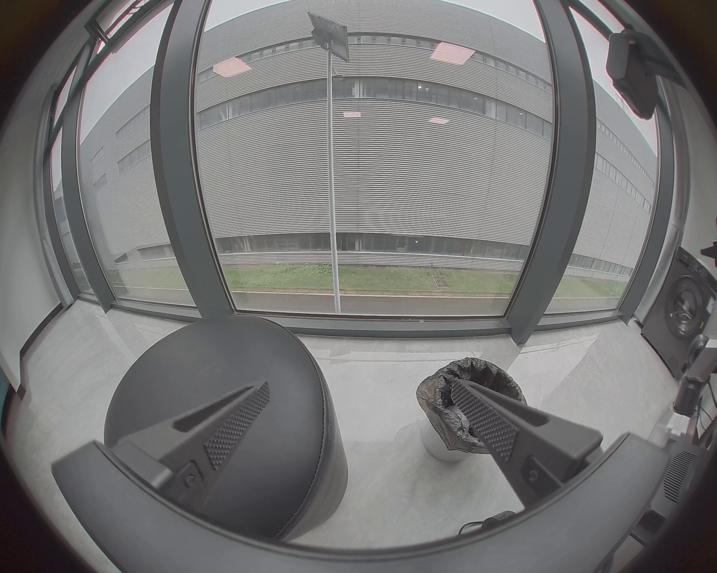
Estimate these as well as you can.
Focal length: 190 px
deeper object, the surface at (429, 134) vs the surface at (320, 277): the surface at (320, 277)
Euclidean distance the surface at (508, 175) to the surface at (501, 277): 443 mm
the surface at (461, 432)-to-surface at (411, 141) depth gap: 230 mm
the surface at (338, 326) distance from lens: 827 mm
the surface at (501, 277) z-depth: 768 mm
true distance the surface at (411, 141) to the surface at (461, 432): 786 mm
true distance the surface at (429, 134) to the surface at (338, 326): 801 mm
